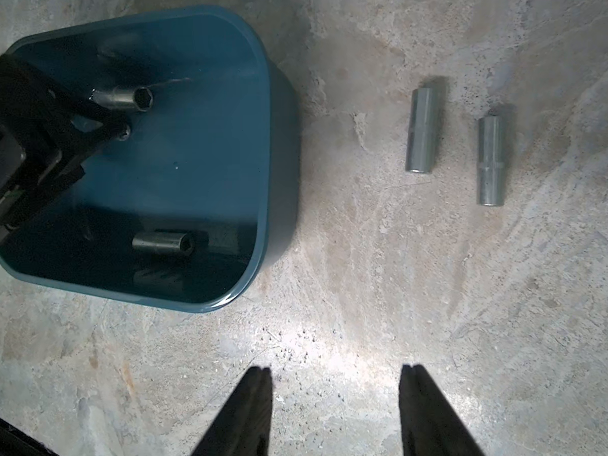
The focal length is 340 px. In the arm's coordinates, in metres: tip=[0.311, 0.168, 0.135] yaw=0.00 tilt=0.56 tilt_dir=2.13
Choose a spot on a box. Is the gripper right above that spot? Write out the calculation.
Box: pixel (203, 153)
Spot straight below the gripper: (393, 275)
Offset right in the image ≈ -0.144 m
Offset up in the image ≈ 0.077 m
Image right, in the arm's axes = (cos(yaw), sin(yaw)) = (cos(0.00), sin(0.00)) = (1.000, 0.000)
Image up, in the arm's axes = (-sin(yaw), cos(yaw)) = (0.000, 1.000)
Move = offset right × image right + offset up × image up = -0.144 × (1.000, 0.000) + 0.077 × (0.000, 1.000) = (-0.144, 0.077) m
Target = tip + move = (0.311, 0.168) + (-0.144, 0.077) = (0.167, 0.245) m
Distance to move = √((-0.144)² + 0.077²) = 0.163 m
Lined up (within 0.02 m)? 0.163 ≥ 0.02, so no
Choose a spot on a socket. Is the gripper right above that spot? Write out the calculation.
Socket: pixel (162, 241)
Spot straight below the gripper: (393, 275)
Offset right in the image ≈ -0.170 m
Offset up in the image ≈ 0.014 m
Image right, in the arm's axes = (cos(yaw), sin(yaw)) = (cos(0.00), sin(0.00)) = (1.000, 0.000)
Image up, in the arm's axes = (-sin(yaw), cos(yaw)) = (0.000, 1.000)
Move = offset right × image right + offset up × image up = -0.170 × (1.000, 0.000) + 0.014 × (0.000, 1.000) = (-0.170, 0.014) m
Target = tip + move = (0.311, 0.168) + (-0.170, 0.014) = (0.141, 0.182) m
Distance to move = √((-0.170)² + 0.014²) = 0.171 m
Lined up (within 0.02 m)? 0.171 ≥ 0.02, so no
